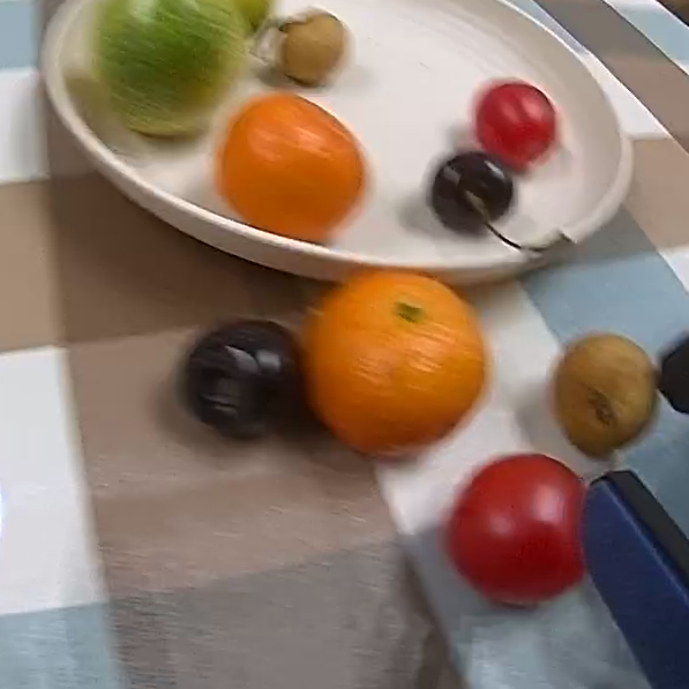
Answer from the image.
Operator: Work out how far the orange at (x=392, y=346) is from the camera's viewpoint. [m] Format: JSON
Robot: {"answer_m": 0.140}
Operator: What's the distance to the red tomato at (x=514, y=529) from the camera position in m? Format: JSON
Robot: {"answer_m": 0.122}
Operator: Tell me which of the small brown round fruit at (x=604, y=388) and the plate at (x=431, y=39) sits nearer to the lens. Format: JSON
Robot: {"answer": "small brown round fruit"}
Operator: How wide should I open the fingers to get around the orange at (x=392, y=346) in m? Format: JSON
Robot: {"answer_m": 0.039}
